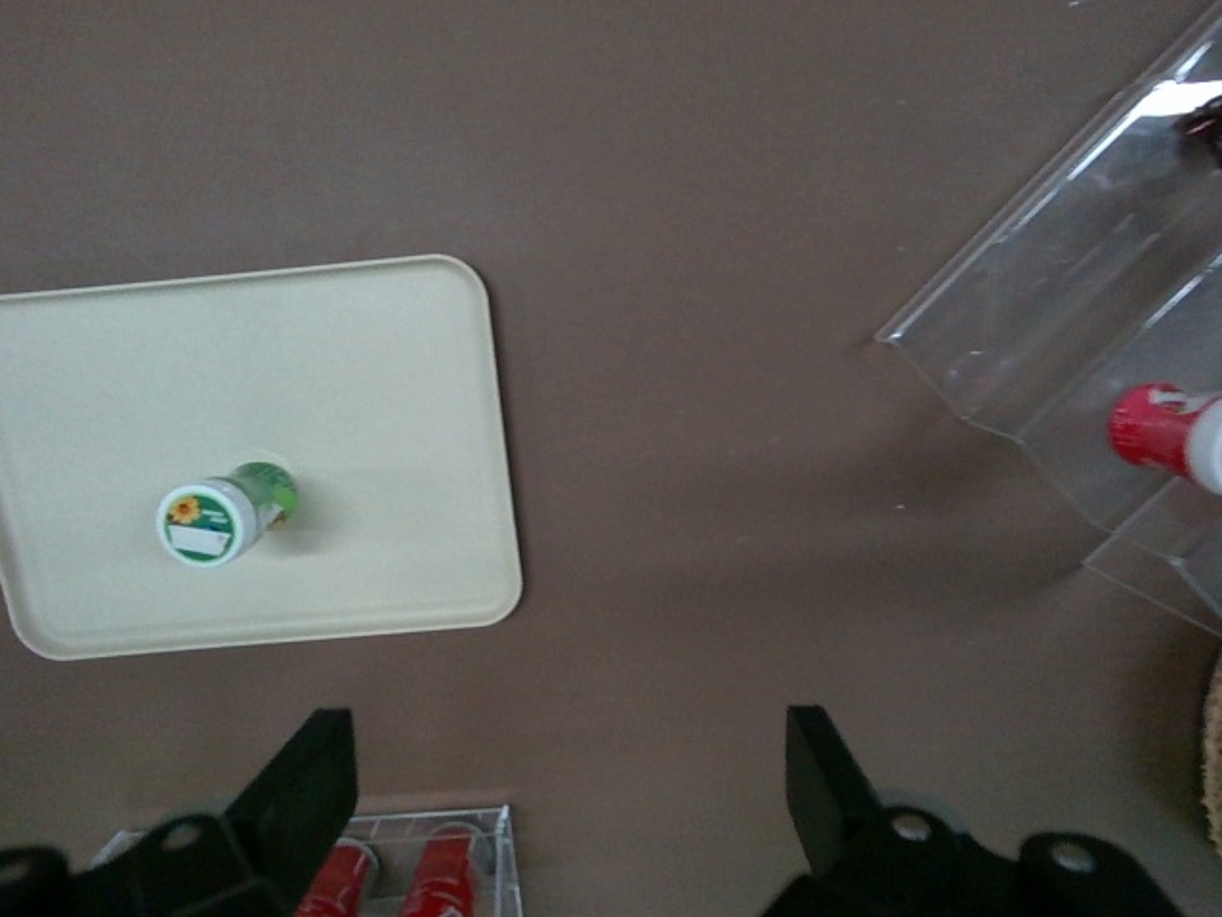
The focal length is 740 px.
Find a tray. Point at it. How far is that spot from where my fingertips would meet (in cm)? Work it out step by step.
Where the fingertips would meet: pixel (573, 712), depth ≈ 15.5 cm
Tray: pixel (382, 383), depth ≈ 52.2 cm
Ahead = object depth − fingertip depth = 52.2 − 15.5 = 36.7 cm
Right of the fingertips ≈ -15.8 cm
Down from the fingertips ≈ -10.8 cm
Distance = √(ahead² + right² + down²) = √(36.7² + (-15.8)² + (-10.8)²) = 41.4 cm
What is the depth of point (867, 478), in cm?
53.5
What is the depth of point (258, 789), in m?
0.109
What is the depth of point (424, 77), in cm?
48.5
